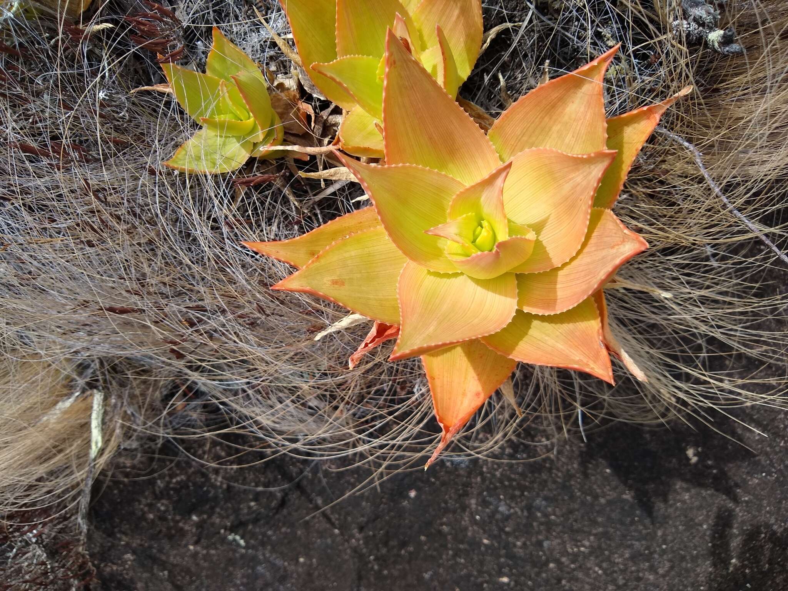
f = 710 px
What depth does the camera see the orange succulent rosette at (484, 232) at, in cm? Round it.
45cm
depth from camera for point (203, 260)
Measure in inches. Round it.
24in
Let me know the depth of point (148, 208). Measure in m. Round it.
0.60m
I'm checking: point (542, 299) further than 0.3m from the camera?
yes
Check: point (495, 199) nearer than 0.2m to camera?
no
